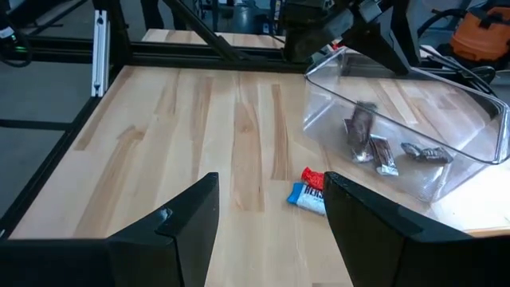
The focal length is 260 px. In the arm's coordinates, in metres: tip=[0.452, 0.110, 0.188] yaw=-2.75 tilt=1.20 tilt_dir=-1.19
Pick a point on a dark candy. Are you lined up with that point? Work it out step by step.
Dark candy: pixel (362, 126)
Going straight down, the gripper lands: below the image
Gap right in the image ≈ 0.142 m
Gap up in the image ≈ 0.208 m
Image right, in the arm's axes = (cos(yaw), sin(yaw)) = (cos(-2.75), sin(-2.75)) = (-0.924, -0.382)
Image up, in the arm's axes = (-sin(yaw), cos(yaw)) = (0.382, -0.924)
Move = gap right · image right + gap up · image up = 0.142 · (-0.924, -0.382) + 0.208 · (0.382, -0.924) = (-0.052, -0.246) m
Target = tip + move = (0.452, 0.110) + (-0.052, -0.246) = (0.400, -0.136) m
Distance to move = √((-0.052)² + (-0.246)²) = 0.251 m
Lined up (within 0.02 m)? 0.251 ≥ 0.02, so no
